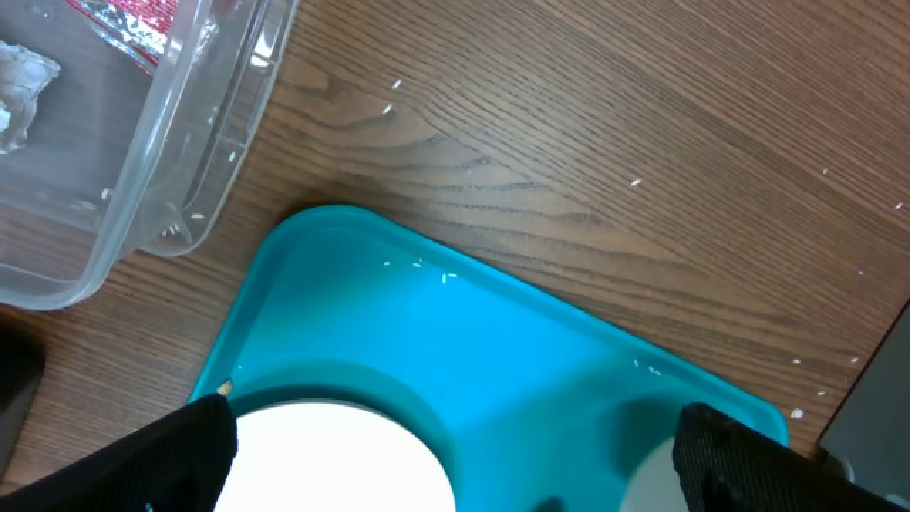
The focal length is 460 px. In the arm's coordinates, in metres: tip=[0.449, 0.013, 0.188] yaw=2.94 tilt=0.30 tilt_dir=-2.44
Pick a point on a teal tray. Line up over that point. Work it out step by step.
Teal tray: pixel (377, 322)
Spot straight below the gripper: (395, 246)
Offset right in the image ≈ -0.013 m
Offset up in the image ≈ -0.048 m
Image right, in the arm's axes = (cos(yaw), sin(yaw)) = (cos(2.94), sin(2.94)) = (-0.980, 0.200)
Image up, in the arm's axes = (-sin(yaw), cos(yaw)) = (-0.200, -0.980)
Move = offset right * image right + offset up * image up = -0.013 * (-0.980, 0.200) + (-0.048) * (-0.200, -0.980) = (0.022, 0.044) m
Target = tip + move = (0.449, 0.013) + (0.022, 0.044) = (0.471, 0.057) m
Distance to move = sqrt(0.022^2 + 0.044^2) = 0.049 m
Lined up before the move (within 0.02 m)? 0.049 >= 0.02, so no
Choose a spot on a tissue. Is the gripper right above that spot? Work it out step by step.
Tissue: pixel (30, 70)
Spot straight below the gripper: (395, 246)
Offset right in the image ≈ -0.172 m
Offset up in the image ≈ 0.091 m
Image right, in the arm's axes = (cos(yaw), sin(yaw)) = (cos(2.94), sin(2.94)) = (-0.980, 0.200)
Image up, in the arm's axes = (-sin(yaw), cos(yaw)) = (-0.200, -0.980)
Move = offset right * image right + offset up * image up = -0.172 * (-0.980, 0.200) + 0.091 * (-0.200, -0.980) = (0.150, -0.124) m
Target = tip + move = (0.449, 0.013) + (0.150, -0.124) = (0.599, -0.111) m
Distance to move = sqrt(0.150^2 + (-0.124)^2) = 0.195 m
Lined up (within 0.02 m)? 0.195 >= 0.02, so no
